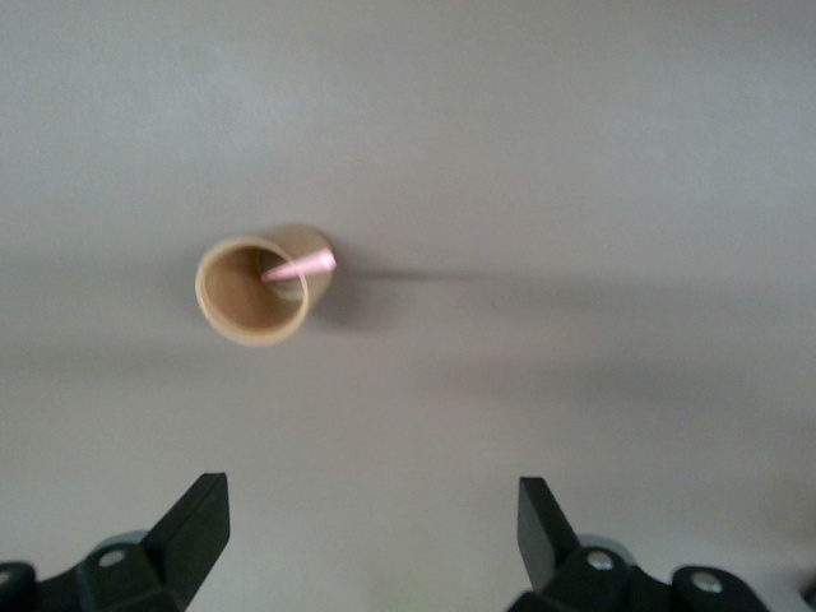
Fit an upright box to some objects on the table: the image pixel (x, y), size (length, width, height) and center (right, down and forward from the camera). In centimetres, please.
brown cardboard cup: [246, 310]; [8.4, 8.1, 11.9]; [-11.0, -2.5, 41.9] cm

